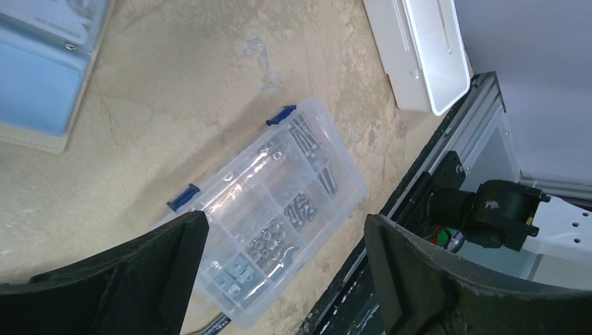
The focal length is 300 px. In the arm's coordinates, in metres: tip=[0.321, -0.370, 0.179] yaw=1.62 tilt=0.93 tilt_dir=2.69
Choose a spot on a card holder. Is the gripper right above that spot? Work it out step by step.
Card holder: at (42, 77)
Going straight down, the gripper lands at: (210, 190)
Gap right in the image ~ -0.109 m
Gap up in the image ~ 0.082 m
Image right, in the arm's axes = (cos(yaw), sin(yaw)) = (cos(1.62), sin(1.62)) = (-0.049, 0.999)
Image up, in the arm's axes = (-sin(yaw), cos(yaw)) = (-0.999, -0.049)
Move = gap right * image right + gap up * image up = -0.109 * (-0.049, 0.999) + 0.082 * (-0.999, -0.049) = (-0.077, -0.113) m
Goal = tip + move = (0.321, -0.370) + (-0.077, -0.113) = (0.244, -0.483) m
Distance to move = sqrt((-0.077)**2 + (-0.113)**2) = 0.137 m
Lined up (within 0.02 m)? 0.137 >= 0.02, so no
